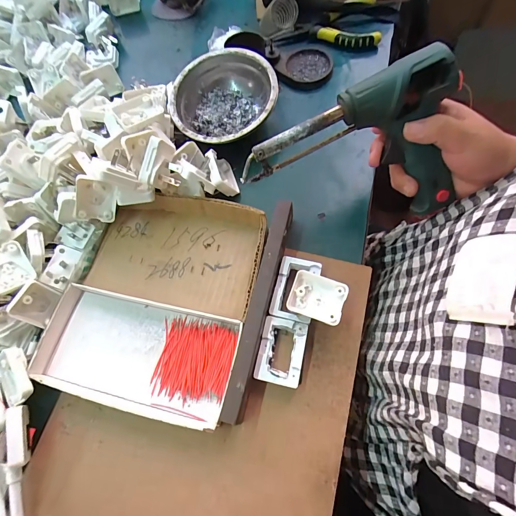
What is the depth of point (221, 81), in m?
0.353
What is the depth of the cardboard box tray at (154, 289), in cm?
31.7
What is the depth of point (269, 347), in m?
0.280
